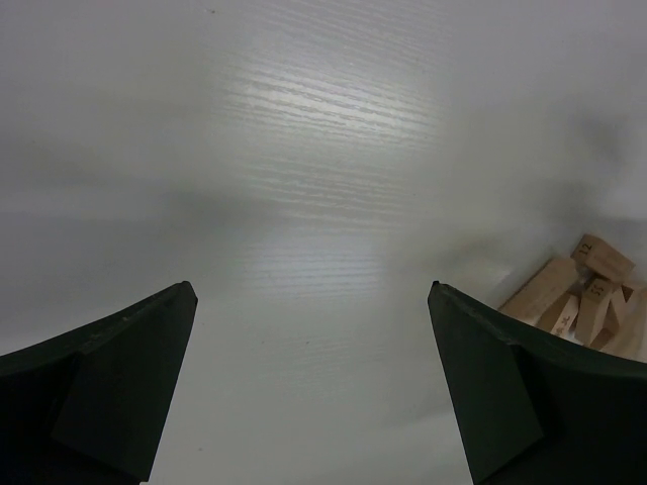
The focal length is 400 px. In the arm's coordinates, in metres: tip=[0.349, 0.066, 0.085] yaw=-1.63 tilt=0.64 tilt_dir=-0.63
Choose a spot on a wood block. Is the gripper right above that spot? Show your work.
Wood block: pixel (591, 253)
Going straight down, the gripper lands at: (259, 231)
Error right in the picture ≈ 0.281 m
Error up in the picture ≈ -0.053 m
Picture right, in the arm's axes = (cos(yaw), sin(yaw)) = (cos(-1.63), sin(-1.63)) = (-0.059, -0.998)
Picture up, in the arm's axes = (-sin(yaw), cos(yaw)) = (0.998, -0.059)
Move = error right * picture right + error up * picture up = 0.281 * (-0.059, -0.998) + (-0.053) * (0.998, -0.059) = (-0.069, -0.277) m
Target = tip + move = (0.349, 0.066) + (-0.069, -0.277) = (0.280, -0.211) m
Distance to move = sqrt((-0.069)^2 + (-0.277)^2) = 0.285 m
Lined up (within 0.02 m)? 0.285 >= 0.02, so no
